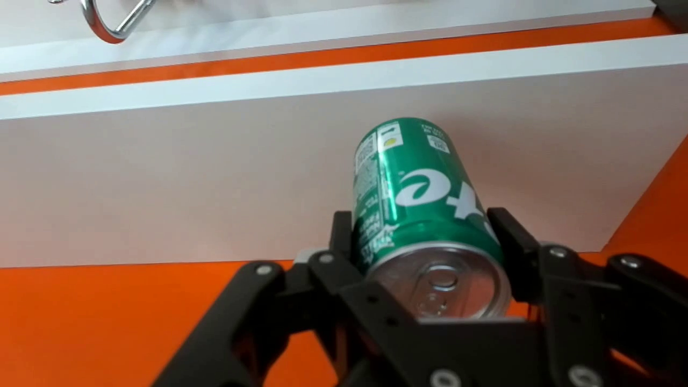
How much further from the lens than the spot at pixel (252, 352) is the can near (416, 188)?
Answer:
50 millimeters
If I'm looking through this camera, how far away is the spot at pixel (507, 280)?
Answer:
134 millimeters
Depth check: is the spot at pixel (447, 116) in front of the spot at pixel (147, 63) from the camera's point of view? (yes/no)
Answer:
yes
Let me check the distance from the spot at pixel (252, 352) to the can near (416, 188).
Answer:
82 millimeters
